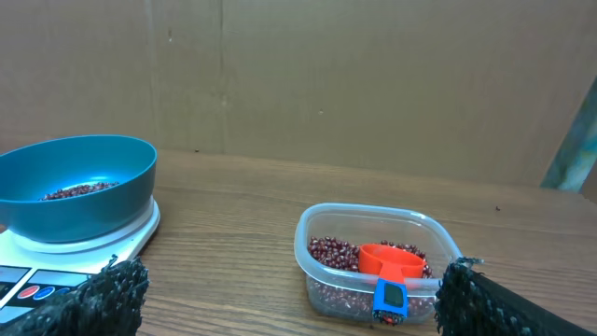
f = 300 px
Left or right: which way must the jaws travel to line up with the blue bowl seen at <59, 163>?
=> left
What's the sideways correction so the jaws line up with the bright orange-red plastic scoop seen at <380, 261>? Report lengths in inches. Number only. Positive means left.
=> -3
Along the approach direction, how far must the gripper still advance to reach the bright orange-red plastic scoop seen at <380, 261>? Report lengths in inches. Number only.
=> 6
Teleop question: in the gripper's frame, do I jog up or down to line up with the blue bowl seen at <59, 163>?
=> down
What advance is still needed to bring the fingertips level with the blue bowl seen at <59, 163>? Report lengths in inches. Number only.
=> 11
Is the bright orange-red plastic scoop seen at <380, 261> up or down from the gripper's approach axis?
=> down
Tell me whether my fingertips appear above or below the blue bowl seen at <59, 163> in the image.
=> below
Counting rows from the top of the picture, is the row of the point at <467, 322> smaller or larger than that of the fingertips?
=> larger
